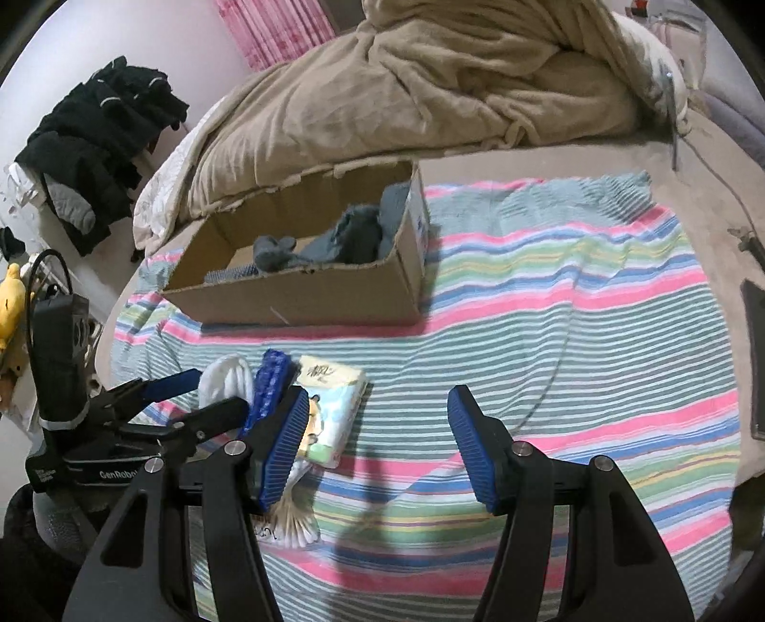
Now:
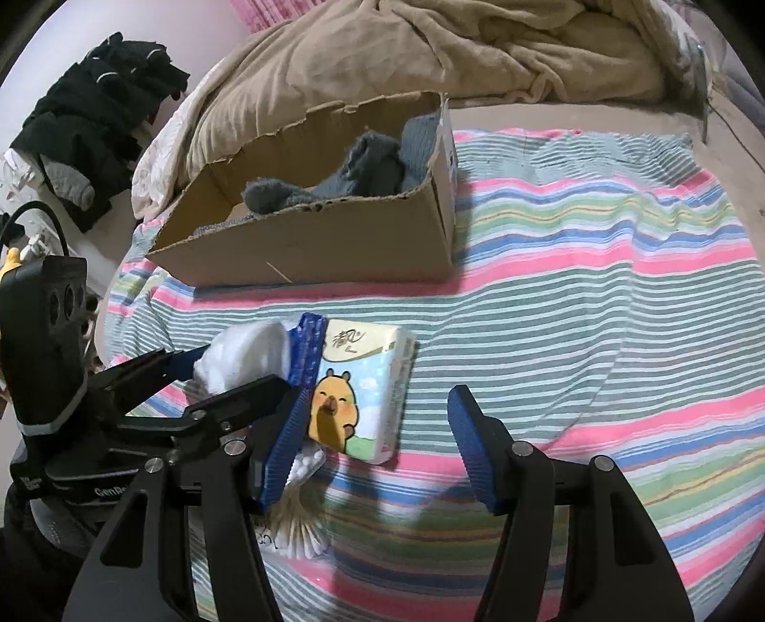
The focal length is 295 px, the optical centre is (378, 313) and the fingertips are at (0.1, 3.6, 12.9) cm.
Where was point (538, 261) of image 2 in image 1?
[488, 307]
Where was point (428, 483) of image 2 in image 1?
[403, 484]
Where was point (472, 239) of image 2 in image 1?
[436, 289]
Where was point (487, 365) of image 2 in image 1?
[444, 390]
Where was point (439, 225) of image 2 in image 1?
[405, 285]
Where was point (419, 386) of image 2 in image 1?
[392, 407]
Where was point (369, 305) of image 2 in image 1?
[352, 344]
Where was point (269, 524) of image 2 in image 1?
[269, 518]
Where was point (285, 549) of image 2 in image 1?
[282, 539]
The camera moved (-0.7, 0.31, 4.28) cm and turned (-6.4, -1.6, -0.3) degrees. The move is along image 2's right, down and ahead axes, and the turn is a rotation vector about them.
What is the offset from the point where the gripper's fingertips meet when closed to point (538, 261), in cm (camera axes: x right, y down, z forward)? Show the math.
Same point in image 1: (488, 307)
Lens distortion: too large to triangulate
Depth ≈ 13.5 cm
Right of the camera ≈ 8.3 cm
Down from the camera ≈ -2.7 cm
Offset = (right, down, depth) - fingertips = (8.3, -2.7, 13.5) - (0.1, 3.6, 12.9) = (8.2, -6.3, 0.6) cm
Between the fingers? no
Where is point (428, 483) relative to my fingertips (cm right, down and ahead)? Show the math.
Same point in image 1: (403, 484)
Lens distortion: too large to triangulate
Depth ≈ 12.2 cm
Right of the camera ≈ 2.4 cm
Down from the camera ≈ 8.0 cm
Offset = (right, down, depth) - fingertips = (2.4, 8.0, 12.2) - (0.1, 3.6, 12.9) = (2.3, 4.4, -0.7) cm
Between the fingers? no
